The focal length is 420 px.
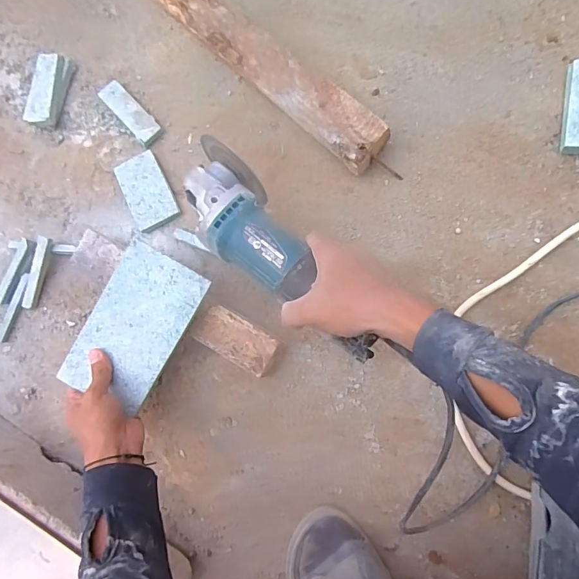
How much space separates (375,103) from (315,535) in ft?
1.745

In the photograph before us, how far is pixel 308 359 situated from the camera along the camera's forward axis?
522mm

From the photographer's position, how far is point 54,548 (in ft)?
1.414

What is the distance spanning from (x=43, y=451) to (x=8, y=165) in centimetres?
40.9

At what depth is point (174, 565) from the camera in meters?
0.481

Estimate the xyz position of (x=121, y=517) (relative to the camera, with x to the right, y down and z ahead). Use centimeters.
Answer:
(-15.0, 20.5, 36.8)

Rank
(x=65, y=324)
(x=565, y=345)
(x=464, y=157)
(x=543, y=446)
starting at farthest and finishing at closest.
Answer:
(x=65, y=324)
(x=464, y=157)
(x=565, y=345)
(x=543, y=446)

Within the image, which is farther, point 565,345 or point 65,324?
point 65,324

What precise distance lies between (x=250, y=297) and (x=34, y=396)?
1.072 feet

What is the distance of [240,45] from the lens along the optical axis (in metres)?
0.573

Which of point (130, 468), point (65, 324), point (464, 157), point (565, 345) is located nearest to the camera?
point (130, 468)

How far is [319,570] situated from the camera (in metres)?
0.451

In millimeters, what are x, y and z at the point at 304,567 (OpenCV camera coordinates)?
(17, 319, 457)

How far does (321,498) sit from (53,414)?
37.6 cm

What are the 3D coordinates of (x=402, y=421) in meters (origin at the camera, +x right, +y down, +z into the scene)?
(0.137, 0.161, 0.495)

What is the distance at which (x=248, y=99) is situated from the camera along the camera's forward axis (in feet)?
1.970

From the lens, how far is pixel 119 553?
34.1cm

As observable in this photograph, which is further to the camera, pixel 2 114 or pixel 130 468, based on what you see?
pixel 2 114

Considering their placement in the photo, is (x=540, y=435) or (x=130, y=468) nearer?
(x=540, y=435)

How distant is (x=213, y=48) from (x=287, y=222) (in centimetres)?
26.1

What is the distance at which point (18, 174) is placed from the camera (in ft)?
2.097

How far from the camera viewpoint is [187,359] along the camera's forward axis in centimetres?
55.1

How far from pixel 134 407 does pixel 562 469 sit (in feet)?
1.371
